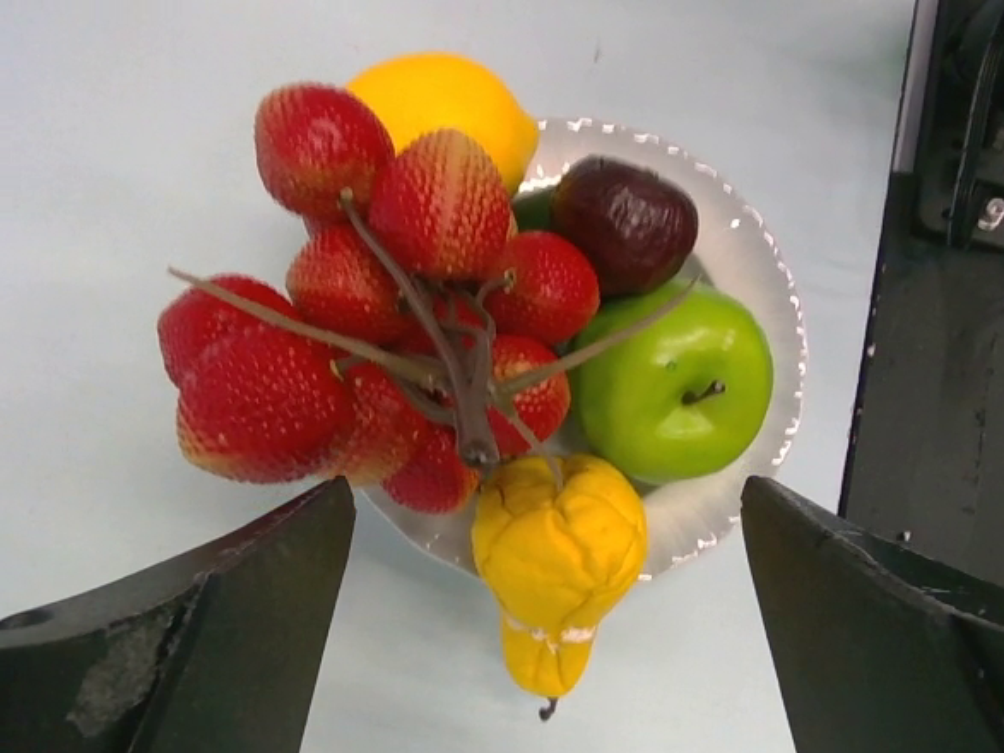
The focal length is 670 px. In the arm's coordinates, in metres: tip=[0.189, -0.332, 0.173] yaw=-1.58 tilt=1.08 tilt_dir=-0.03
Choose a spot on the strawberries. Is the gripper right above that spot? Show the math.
Strawberries: at (368, 326)
Where the gripper would land: (540, 513)
Gap right in the picture: about -0.043 m
Gap up in the picture: about 0.043 m
Picture right, in the arm's axes = (cos(yaw), sin(yaw)) = (cos(-1.58), sin(-1.58)) = (-0.009, -1.000)
Picture up, in the arm's axes = (-sin(yaw), cos(yaw)) = (1.000, -0.009)
Move = gap right * picture right + gap up * picture up = -0.043 * (-0.009, -1.000) + 0.043 * (1.000, -0.009) = (0.043, 0.043) m
Goal = tip + move = (0.189, -0.332) + (0.043, 0.043) = (0.232, -0.289) m
Distance to move = sqrt(0.043^2 + 0.043^2) = 0.061 m
Lined up (within 0.02 m)? 0.061 >= 0.02, so no
